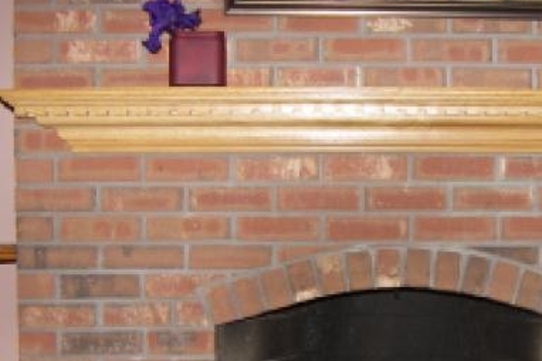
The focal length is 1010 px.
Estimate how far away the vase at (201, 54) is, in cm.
233.0
